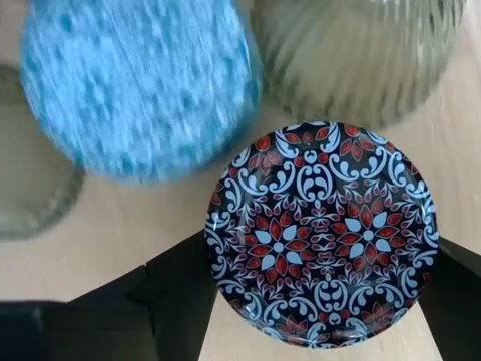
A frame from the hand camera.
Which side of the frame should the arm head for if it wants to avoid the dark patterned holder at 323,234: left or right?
left
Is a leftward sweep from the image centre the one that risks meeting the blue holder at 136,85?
yes
